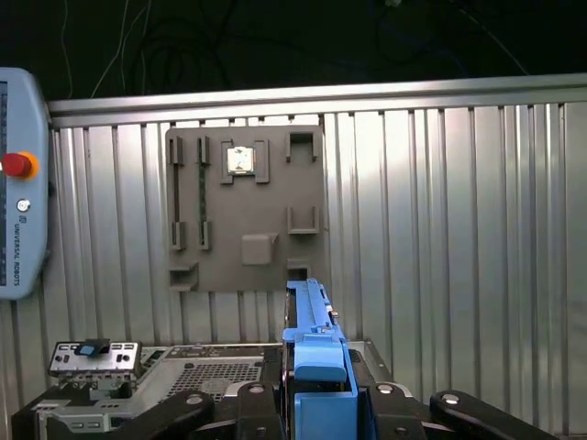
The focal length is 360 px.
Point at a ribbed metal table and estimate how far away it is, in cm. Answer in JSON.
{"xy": [440, 229], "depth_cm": 48.7}
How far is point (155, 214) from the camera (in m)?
0.49
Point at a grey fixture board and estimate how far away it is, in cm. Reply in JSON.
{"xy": [245, 206], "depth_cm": 48.2}
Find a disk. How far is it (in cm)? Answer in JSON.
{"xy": [312, 322], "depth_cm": 17.3}
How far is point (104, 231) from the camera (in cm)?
49.4
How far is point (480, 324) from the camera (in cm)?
49.1
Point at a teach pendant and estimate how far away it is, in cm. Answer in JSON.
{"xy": [16, 183], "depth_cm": 45.6}
